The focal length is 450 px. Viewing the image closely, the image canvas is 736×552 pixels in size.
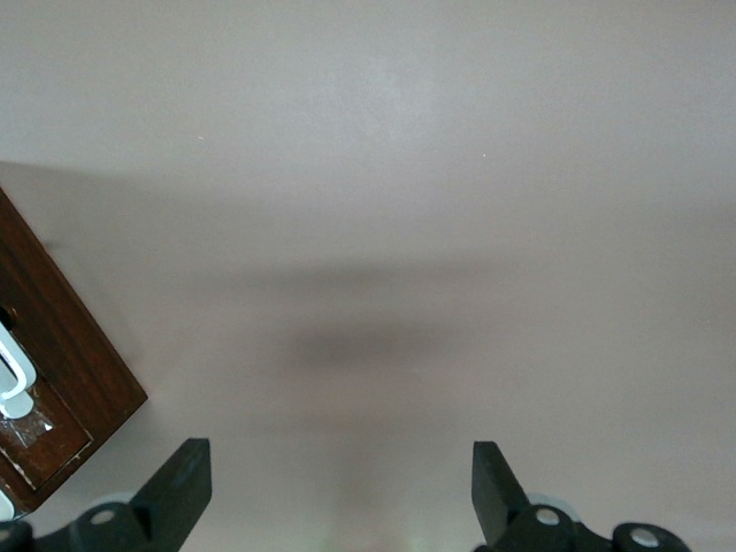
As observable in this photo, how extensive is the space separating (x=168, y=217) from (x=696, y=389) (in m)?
0.742

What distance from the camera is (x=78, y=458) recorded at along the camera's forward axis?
478 millimetres

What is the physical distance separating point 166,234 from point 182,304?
0.093 meters

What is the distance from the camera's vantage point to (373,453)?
0.644 meters

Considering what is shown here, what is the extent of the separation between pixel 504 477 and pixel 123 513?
9.6 cm

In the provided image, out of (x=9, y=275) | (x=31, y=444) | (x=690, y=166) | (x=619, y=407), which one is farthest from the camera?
(x=619, y=407)

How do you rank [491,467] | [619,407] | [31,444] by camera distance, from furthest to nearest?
[619,407], [31,444], [491,467]

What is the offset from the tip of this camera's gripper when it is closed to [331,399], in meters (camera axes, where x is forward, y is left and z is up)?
(0.456, 0.043, -0.111)

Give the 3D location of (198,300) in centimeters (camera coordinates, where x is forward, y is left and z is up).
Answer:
(58.0, 22.5, -2.4)

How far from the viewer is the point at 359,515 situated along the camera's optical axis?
674 mm

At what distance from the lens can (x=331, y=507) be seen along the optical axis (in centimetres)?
66.9

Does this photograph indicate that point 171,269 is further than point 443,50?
Yes

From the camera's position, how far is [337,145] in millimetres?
528

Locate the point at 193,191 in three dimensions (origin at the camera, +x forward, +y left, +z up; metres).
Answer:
(0.541, 0.216, 0.110)

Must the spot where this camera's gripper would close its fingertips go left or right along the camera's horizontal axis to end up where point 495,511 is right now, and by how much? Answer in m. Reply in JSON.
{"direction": "right", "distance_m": 0.047}

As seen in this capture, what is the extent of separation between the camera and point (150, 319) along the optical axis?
0.586m

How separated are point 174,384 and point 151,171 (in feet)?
0.935

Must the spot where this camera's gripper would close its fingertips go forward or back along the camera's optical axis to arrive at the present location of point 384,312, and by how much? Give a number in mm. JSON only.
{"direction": "forward", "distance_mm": 421}

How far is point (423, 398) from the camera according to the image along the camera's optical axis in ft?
2.032

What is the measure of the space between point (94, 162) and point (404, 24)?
1.302 feet

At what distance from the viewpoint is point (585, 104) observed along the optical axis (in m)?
0.515

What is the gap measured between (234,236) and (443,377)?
33.3 cm

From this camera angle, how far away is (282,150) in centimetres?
52.9

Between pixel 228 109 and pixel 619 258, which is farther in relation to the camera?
pixel 619 258

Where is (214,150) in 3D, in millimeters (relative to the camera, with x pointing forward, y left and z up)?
(528, 186, 157)

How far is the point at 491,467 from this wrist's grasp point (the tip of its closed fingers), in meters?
0.058

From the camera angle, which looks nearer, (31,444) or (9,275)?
(31,444)
